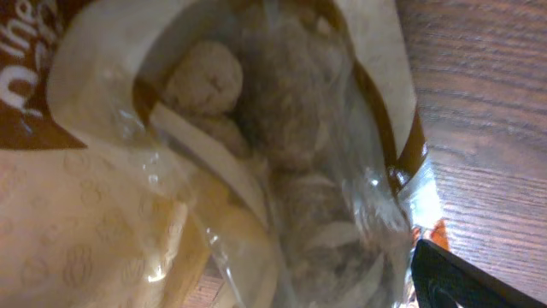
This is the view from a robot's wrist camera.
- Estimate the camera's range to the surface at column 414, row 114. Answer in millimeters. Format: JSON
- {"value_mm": 88}
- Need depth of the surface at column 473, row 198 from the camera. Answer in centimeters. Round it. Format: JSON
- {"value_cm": 10}
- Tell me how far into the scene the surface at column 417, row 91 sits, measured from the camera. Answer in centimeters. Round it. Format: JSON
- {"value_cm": 9}
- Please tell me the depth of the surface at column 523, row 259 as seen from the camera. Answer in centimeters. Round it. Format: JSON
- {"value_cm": 11}
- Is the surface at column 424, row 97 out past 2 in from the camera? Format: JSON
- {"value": true}
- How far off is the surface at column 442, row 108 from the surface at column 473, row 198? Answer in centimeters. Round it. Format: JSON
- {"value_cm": 4}
